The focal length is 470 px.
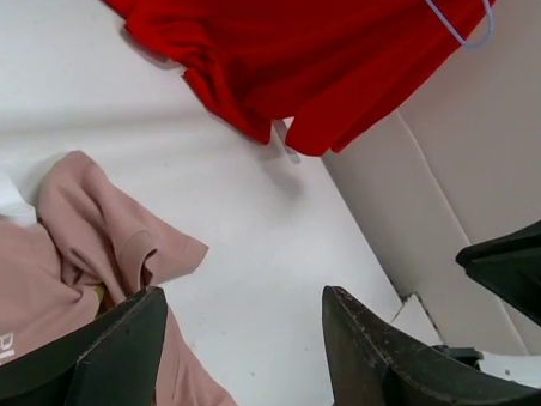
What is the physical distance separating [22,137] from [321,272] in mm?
429

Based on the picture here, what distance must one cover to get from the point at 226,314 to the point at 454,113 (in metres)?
0.524

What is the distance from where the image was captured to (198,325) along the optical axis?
0.465 metres

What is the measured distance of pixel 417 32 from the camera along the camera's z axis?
1.915 feet

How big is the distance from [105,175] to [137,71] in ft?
0.671

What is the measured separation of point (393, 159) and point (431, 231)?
14.6 centimetres

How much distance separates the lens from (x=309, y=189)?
2.531ft

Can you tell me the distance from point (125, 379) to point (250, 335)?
1.401ft

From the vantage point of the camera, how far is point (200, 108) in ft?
2.136

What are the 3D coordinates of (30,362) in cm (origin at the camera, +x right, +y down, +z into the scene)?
(-4.4, 2.9, 8.2)

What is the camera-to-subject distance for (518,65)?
2.391ft

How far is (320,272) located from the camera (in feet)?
2.233

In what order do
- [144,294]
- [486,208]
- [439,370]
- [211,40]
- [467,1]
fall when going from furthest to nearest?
[486,208], [211,40], [467,1], [144,294], [439,370]

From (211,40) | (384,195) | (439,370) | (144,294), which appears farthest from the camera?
(384,195)

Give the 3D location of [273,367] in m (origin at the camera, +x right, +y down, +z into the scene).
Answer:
(0.003, 0.185, 0.515)

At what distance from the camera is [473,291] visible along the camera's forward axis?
2.710 ft

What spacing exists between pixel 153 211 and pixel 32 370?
0.429m

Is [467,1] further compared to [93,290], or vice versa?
[467,1]

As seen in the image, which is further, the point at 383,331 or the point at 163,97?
the point at 163,97

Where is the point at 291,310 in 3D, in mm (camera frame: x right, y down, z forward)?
(26, 137, 588)

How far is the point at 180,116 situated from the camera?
0.608 m

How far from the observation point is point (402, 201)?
858 mm

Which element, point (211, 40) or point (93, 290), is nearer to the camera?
point (93, 290)
